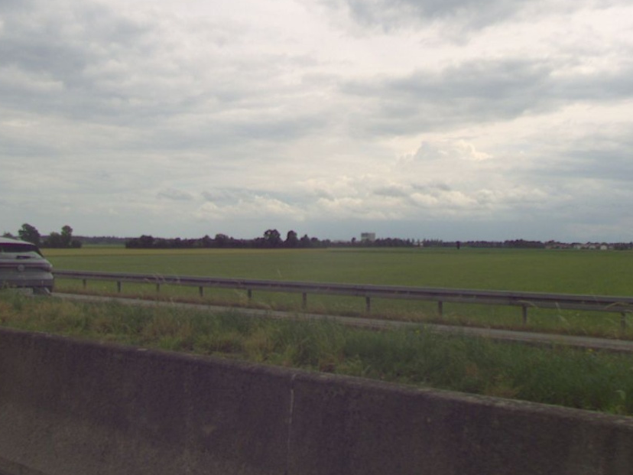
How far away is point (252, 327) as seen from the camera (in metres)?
15.3

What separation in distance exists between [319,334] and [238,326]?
197 centimetres

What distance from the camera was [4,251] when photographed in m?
12.0

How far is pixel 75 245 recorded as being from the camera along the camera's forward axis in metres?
10.9

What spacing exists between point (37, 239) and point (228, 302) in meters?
7.21

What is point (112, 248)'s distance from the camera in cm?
1084

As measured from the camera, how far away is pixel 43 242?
11.3m

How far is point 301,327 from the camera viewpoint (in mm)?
15385

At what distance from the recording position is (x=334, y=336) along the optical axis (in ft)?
44.8

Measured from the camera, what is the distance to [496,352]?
1199cm

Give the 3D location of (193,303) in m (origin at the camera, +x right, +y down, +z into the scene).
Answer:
(-0.95, 0.49, 5.80)

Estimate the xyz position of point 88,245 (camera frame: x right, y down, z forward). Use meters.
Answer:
(-3.30, 0.11, 10.78)

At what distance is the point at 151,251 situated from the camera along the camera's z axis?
37.7 feet

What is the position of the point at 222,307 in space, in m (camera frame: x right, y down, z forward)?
(-0.78, 0.55, 6.17)
